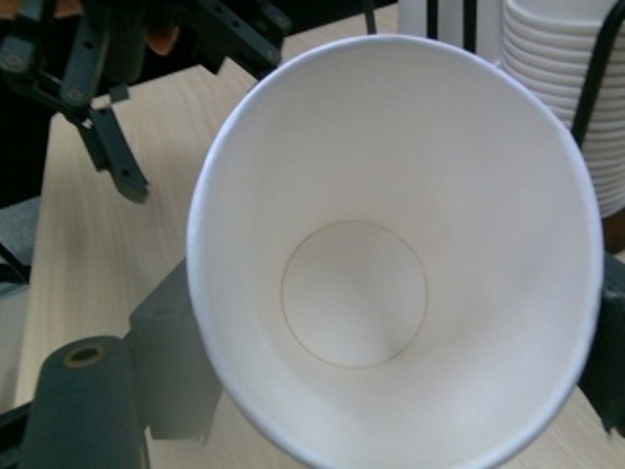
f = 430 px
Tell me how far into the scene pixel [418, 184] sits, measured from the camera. Its depth is about 97 mm.
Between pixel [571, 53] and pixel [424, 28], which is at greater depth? Pixel [424, 28], it's more distant.
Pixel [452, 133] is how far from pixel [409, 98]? 11 mm or so.
